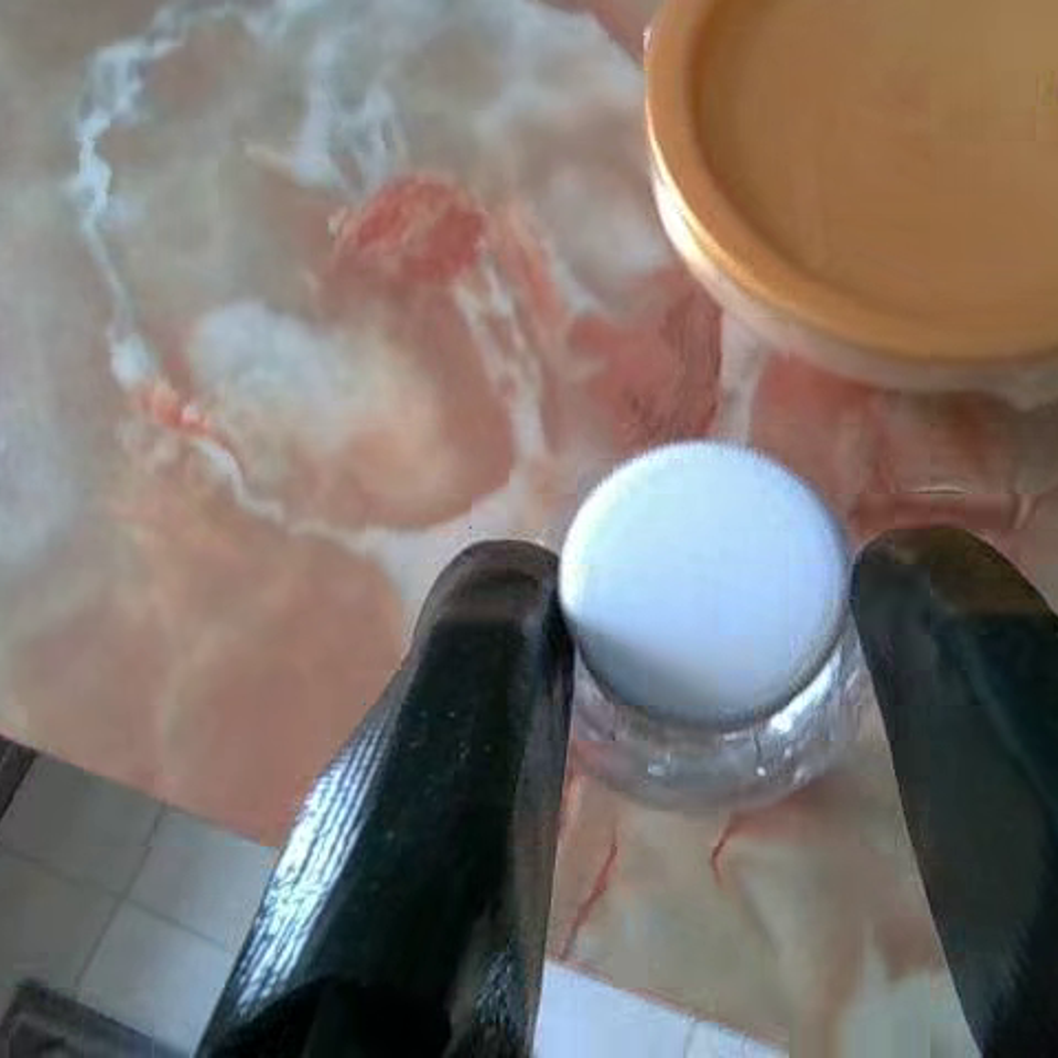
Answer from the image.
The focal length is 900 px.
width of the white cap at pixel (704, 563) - 1.2 inches
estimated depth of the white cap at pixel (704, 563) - 3.7 inches
